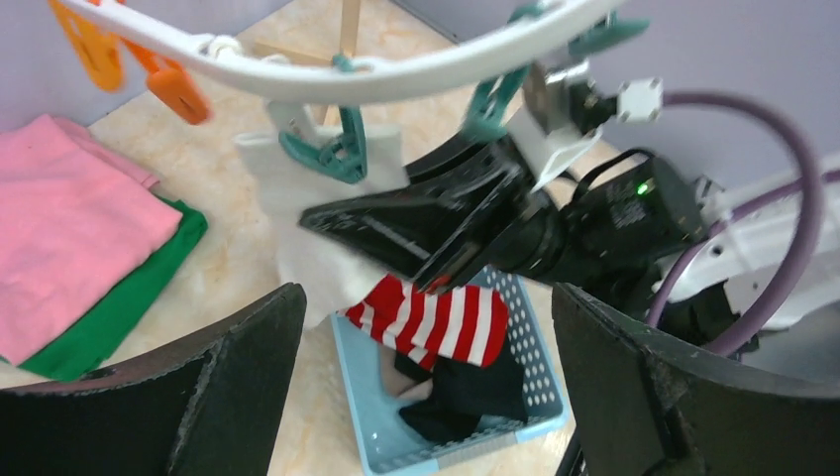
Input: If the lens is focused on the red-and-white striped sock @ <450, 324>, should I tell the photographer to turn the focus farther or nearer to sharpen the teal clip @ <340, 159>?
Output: Nearer
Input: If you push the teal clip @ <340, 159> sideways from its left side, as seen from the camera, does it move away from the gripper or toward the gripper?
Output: Toward the gripper
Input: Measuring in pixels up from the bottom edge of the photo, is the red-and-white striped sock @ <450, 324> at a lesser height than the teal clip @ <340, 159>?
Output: Yes
